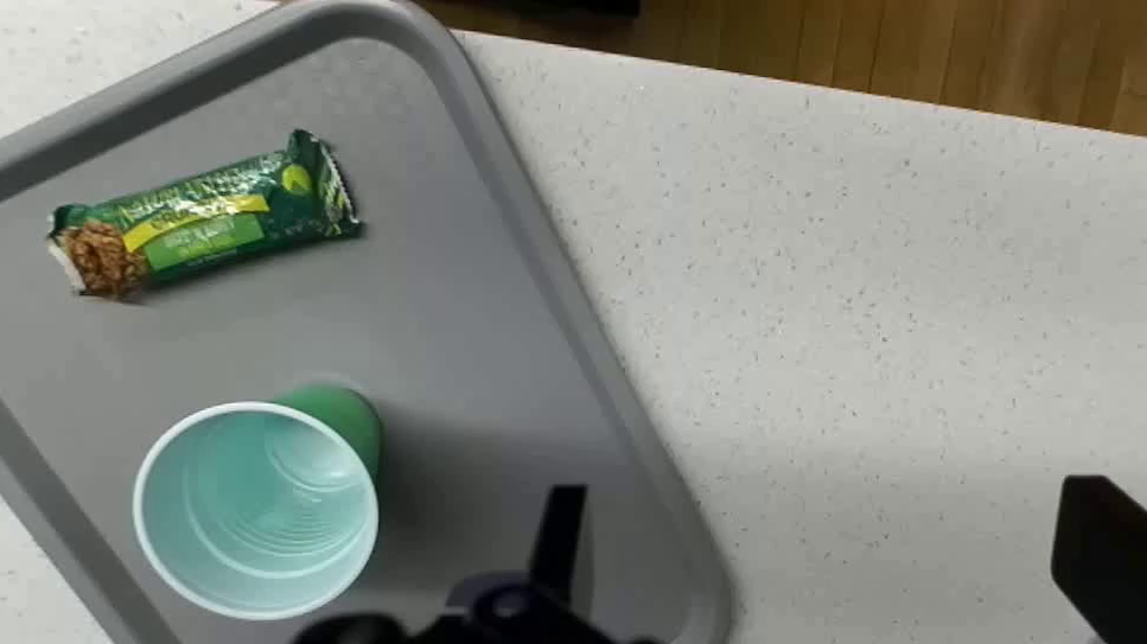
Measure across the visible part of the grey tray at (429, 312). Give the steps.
True size: about 29.7 cm
Edge pixels: (51, 556), (579, 286)
Size in the image = sqrt((579 - 51)^2 + (556 - 286)^2) = 593 px
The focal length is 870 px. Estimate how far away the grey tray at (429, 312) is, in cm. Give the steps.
Depth = focal length * true size / size in the image = 870 * 29.7 / 593 = 43.6 cm
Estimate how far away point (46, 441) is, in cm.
44.0
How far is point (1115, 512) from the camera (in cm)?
14.2
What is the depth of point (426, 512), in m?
0.475
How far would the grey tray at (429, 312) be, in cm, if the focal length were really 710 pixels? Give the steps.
Depth = focal length * true size / size in the image = 710 * 29.7 / 593 = 35.6 cm
